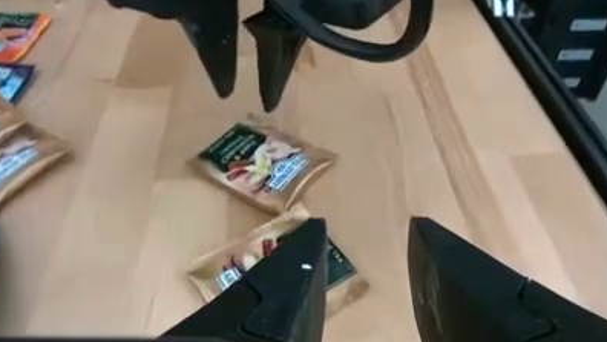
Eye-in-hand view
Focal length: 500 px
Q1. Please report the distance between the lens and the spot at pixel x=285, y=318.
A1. 6.4 centimeters.

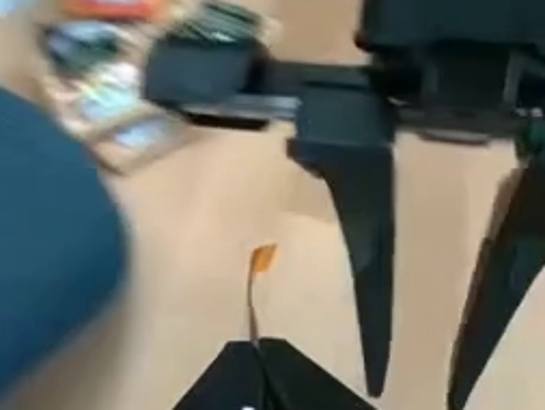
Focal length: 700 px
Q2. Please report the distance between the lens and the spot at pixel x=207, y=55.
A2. 20.4 centimeters.

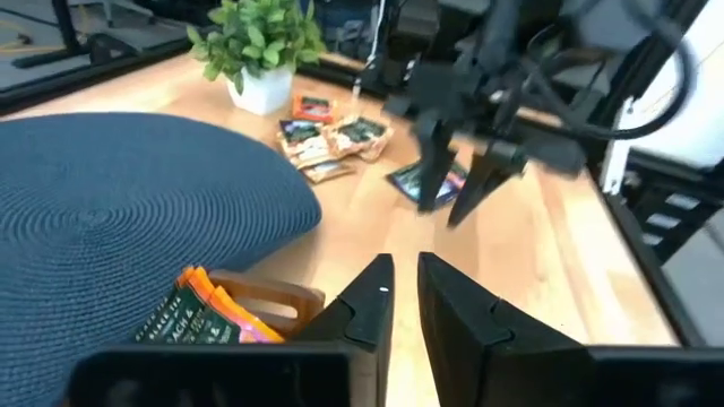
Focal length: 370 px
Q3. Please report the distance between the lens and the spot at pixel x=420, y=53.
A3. 59.9 centimeters.

